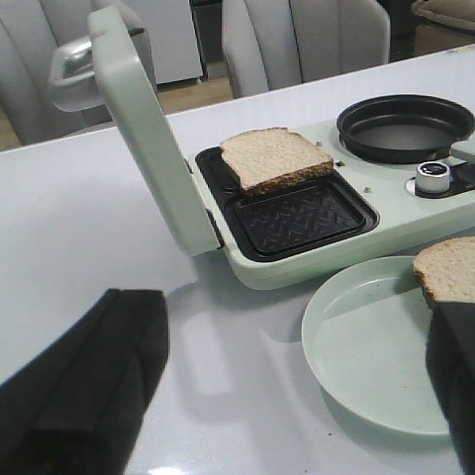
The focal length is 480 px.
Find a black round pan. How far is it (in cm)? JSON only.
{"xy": [401, 128], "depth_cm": 63.1}
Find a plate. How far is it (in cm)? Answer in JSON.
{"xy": [366, 322], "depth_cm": 42.4}
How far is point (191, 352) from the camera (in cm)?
41.9
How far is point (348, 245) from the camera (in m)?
0.439
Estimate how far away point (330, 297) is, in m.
0.439
